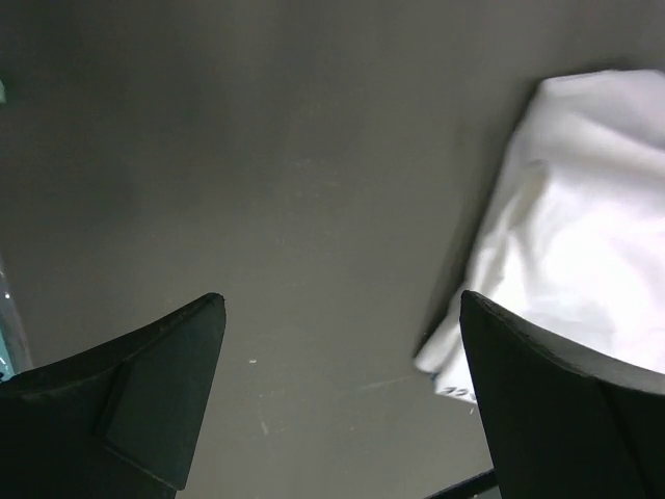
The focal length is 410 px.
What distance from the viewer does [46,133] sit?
0.148 m

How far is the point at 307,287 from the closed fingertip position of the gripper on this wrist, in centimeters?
8.7

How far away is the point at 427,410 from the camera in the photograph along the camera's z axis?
352 millimetres

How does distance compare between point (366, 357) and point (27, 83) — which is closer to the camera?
point (27, 83)

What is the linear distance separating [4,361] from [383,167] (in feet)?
0.655

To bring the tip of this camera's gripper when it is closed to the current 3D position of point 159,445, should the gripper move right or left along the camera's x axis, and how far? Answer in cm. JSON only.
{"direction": "left", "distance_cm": 4.4}

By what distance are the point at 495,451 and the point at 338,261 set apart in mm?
140

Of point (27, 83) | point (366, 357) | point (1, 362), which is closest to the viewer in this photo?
point (27, 83)

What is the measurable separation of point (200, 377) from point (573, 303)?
0.877ft

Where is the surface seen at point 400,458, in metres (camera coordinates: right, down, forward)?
(0.057, 0.190, 0.368)

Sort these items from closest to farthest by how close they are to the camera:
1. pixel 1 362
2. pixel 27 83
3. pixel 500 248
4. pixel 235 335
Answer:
1. pixel 27 83
2. pixel 1 362
3. pixel 235 335
4. pixel 500 248

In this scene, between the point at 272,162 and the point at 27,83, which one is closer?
the point at 27,83

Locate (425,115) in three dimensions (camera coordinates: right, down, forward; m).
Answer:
(0.048, -0.073, 0.221)

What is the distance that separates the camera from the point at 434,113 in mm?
222

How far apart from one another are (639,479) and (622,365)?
0.080ft

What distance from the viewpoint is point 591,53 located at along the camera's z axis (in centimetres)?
25.7

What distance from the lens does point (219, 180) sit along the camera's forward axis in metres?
0.185

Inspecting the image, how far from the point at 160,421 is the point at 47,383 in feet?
0.118

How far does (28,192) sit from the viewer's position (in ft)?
0.503

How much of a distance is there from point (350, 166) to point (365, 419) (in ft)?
0.672

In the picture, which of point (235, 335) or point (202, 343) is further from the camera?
point (235, 335)

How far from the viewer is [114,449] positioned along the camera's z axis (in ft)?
0.258

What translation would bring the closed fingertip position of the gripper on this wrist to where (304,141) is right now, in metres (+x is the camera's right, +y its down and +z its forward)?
(-0.017, -0.071, 0.046)

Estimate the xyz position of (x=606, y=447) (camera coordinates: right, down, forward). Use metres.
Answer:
(0.044, 0.032, 0.066)

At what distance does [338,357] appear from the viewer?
0.891ft

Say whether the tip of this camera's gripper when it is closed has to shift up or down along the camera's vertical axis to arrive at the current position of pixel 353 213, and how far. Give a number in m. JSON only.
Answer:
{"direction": "up", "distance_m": 0.040}

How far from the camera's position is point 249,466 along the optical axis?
0.279 metres
